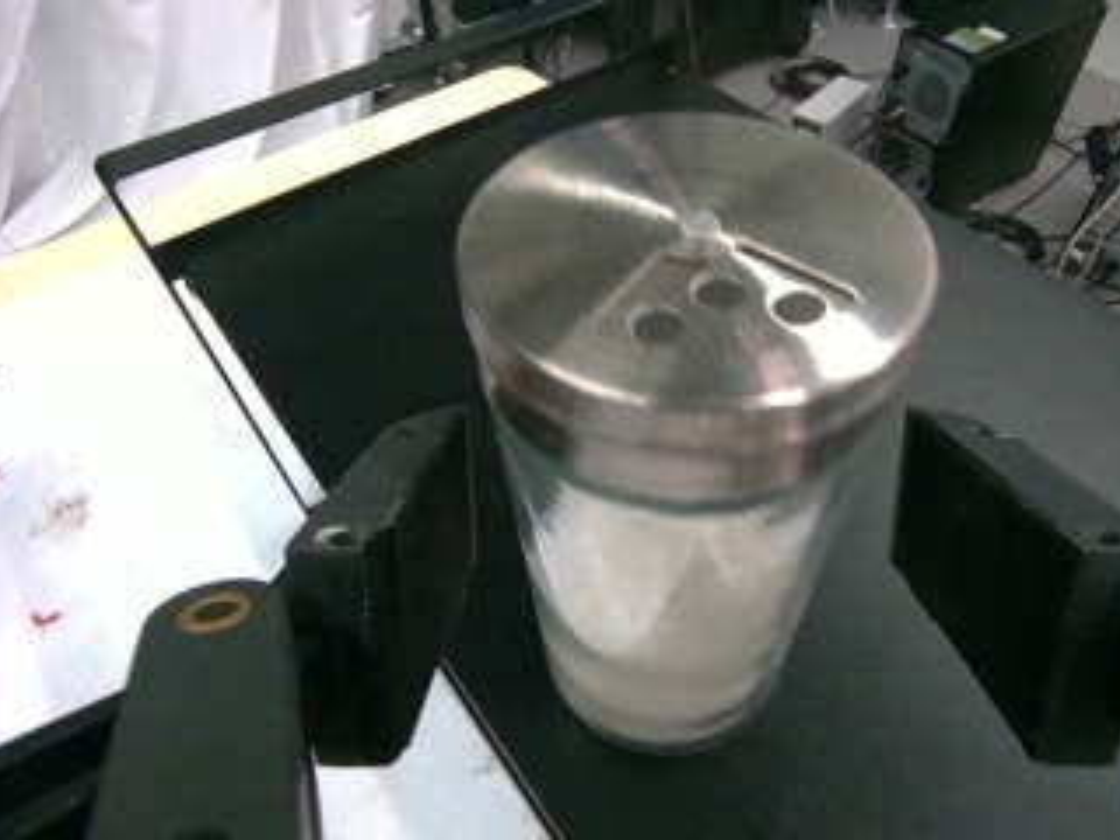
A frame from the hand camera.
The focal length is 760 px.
Set the gripper width for the lid at [694, 257]: how wide is it? Answer: roughly 1.7 inches
Depth reading at the lid at [694, 257]? Answer: Roughly 3.0 inches.
